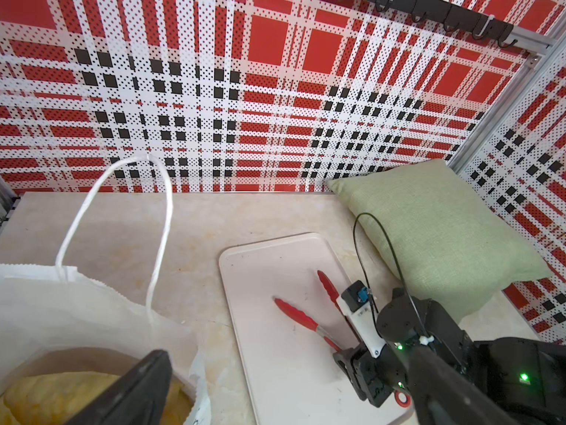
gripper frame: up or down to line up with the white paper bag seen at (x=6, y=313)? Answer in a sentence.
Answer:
In the gripper's own frame, pointing straight at the white paper bag seen at (x=6, y=313) requires the gripper to move down.
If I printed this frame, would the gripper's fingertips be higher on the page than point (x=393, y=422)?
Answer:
Yes.
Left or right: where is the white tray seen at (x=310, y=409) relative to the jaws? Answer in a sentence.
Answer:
Measured against the claw, the white tray seen at (x=310, y=409) lies right.
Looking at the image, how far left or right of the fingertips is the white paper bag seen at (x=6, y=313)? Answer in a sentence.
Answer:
The TCP must translate sideways to align with the white paper bag seen at (x=6, y=313), by 24.2 cm left.
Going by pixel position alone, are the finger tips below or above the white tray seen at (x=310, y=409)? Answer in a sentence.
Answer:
The finger tips appear above the white tray seen at (x=310, y=409) in the picture.
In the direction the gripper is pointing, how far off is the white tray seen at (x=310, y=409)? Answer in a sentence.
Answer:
Looking down the gripper's axis, the fingertips are behind the white tray seen at (x=310, y=409) by 16.2 cm.
